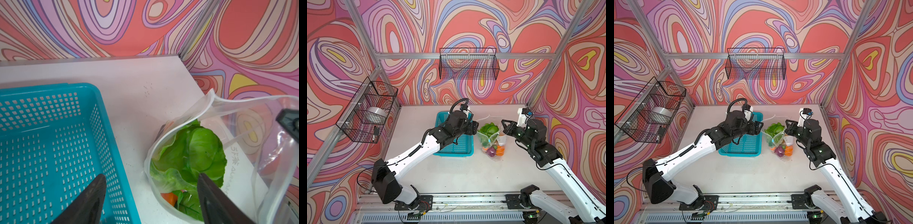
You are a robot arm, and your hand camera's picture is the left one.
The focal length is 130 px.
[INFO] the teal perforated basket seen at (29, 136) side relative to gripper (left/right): Left.
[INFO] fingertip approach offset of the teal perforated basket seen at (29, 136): 18.6 cm.
